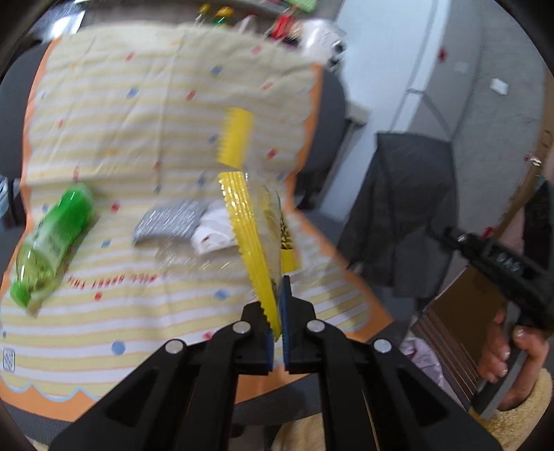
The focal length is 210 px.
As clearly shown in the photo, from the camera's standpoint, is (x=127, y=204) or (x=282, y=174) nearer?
(x=127, y=204)

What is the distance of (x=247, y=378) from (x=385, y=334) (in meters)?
0.209

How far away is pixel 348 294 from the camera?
12.18 inches

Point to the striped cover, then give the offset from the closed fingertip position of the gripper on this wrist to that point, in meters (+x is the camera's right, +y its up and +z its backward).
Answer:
(139,146), offset (-0.215, 0.173, -0.133)

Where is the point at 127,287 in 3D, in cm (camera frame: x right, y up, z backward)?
(-17.0, -6.1, -19.6)

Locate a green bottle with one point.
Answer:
(52,239)

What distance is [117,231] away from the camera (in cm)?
26.1

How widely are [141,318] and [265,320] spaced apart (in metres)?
0.170

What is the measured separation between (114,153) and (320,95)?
0.418 meters

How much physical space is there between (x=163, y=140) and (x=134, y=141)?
5.1cm

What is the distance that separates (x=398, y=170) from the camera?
0.580 feet

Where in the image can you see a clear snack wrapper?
(248, 236)

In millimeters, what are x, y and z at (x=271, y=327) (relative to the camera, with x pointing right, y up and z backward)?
(-2, -40, -85)

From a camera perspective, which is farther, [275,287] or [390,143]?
[390,143]

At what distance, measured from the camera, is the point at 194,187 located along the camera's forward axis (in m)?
0.362

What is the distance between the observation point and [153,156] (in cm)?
28.6

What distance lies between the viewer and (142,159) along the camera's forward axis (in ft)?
0.916

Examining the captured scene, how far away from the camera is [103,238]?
0.242 metres

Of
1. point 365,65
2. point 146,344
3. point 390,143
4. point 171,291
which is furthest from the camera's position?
point 365,65

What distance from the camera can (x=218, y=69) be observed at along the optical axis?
26.4 cm
